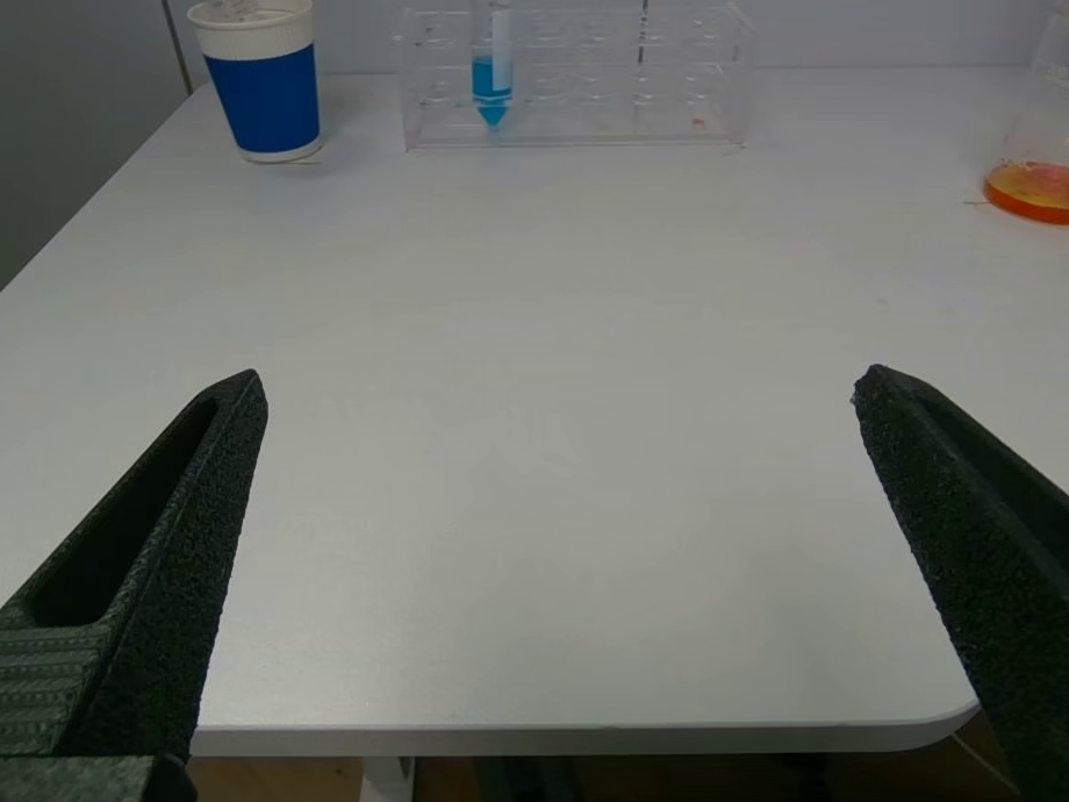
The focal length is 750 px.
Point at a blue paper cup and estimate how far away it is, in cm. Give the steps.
Location: (266, 77)
Edges: (213, 83), (316, 76)
Span in the image = √((316 - 213)² + (83 - 76)²) = 103 px
Real span ≈ 6.6 cm
Distance = focal length · real span / span in the image = 750 · 6.6 / 103 = 48.1 cm
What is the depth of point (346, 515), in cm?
28.2
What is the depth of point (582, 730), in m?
0.219
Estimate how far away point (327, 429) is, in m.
0.316
